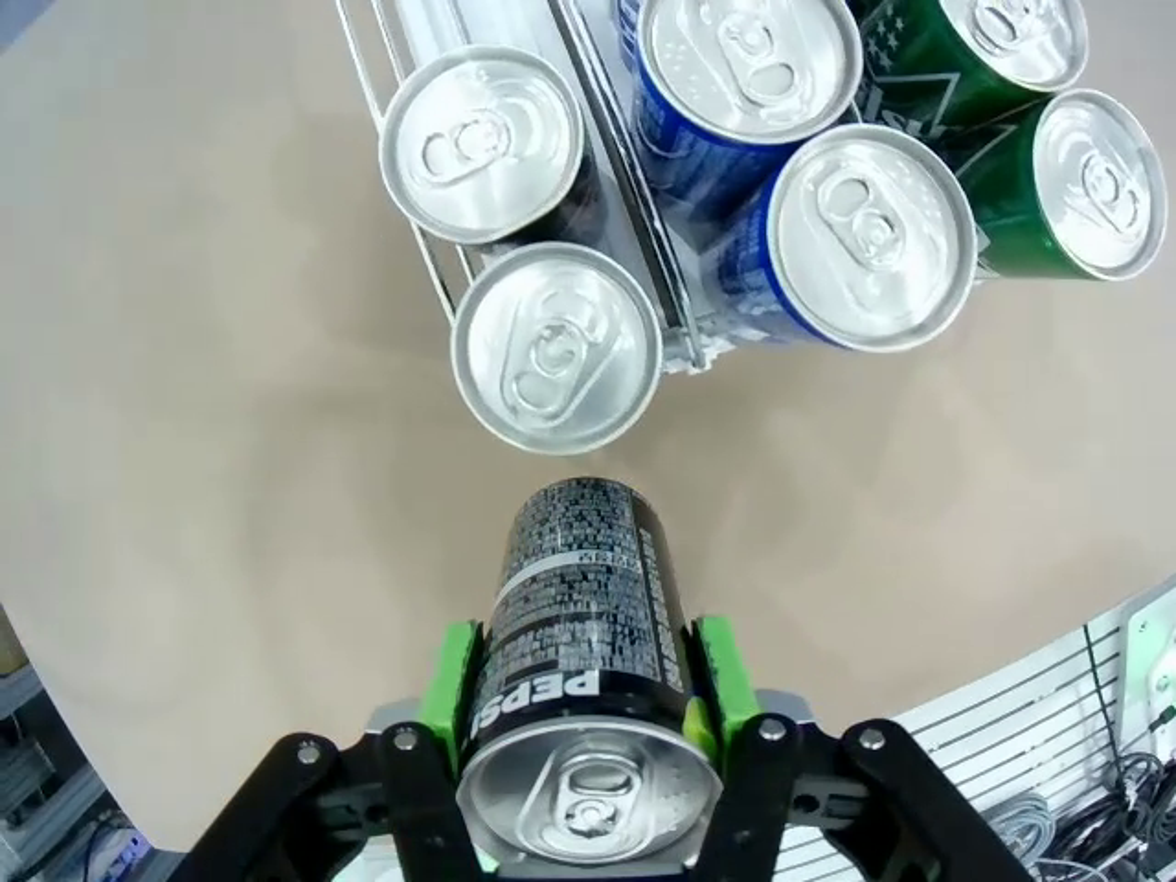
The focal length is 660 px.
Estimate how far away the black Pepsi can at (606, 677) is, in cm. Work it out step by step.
Physical size ≈ 4.1 cm
Edge pixels: (478, 677), (691, 677)
Size in pixels = 691 - 478 = 213 px
Distance = focal length × physical size / size in pixels = 660 × 4.1 / 213 = 12.7 cm
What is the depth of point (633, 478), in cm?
29.7
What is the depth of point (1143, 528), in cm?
28.9
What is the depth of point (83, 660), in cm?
34.6
